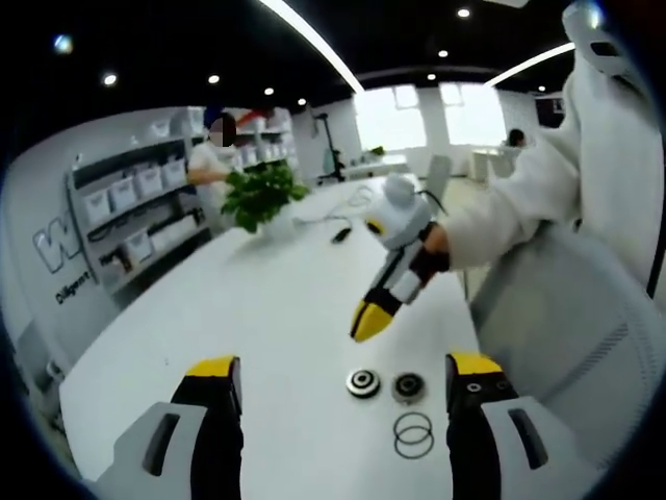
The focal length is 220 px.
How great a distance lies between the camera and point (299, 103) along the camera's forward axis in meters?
4.38

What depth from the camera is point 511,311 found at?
0.26 metres

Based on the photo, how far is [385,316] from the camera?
236 mm

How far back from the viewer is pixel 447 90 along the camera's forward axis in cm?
366.3

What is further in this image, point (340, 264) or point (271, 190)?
point (271, 190)

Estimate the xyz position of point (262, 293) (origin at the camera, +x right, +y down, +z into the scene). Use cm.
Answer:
(-19.5, 9.5, 53.5)

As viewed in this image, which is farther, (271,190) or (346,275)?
(271,190)

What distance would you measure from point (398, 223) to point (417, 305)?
0.658 ft

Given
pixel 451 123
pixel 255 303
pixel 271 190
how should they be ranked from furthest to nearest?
1. pixel 451 123
2. pixel 271 190
3. pixel 255 303

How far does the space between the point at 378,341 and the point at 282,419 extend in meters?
0.19

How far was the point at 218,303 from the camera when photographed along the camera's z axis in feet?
1.74

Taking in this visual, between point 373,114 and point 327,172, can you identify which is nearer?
point 327,172

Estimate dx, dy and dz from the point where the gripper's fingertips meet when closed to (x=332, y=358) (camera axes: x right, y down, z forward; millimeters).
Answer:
(-14, 101, 202)

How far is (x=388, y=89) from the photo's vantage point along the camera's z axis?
4.06 metres

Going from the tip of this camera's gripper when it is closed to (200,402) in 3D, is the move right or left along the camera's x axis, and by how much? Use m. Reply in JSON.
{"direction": "left", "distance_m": 0.055}

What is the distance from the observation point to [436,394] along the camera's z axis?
0.22 meters

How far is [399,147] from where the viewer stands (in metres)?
4.64

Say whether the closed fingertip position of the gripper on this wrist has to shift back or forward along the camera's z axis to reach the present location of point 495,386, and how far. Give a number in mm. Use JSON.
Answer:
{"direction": "back", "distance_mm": 53}

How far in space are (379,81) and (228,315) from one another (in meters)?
5.69

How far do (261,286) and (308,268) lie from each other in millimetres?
138

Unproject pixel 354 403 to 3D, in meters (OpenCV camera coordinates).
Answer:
(0.019, 0.191, 0.240)

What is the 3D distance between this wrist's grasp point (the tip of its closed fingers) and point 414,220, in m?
0.18

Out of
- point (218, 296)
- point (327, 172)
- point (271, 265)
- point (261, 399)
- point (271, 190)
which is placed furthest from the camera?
point (327, 172)

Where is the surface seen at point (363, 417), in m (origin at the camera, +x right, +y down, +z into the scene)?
(0.030, 0.199, 0.219)

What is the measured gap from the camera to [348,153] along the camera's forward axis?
197.63 inches

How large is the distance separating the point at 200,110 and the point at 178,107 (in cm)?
48.9

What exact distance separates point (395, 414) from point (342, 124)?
5.66 m
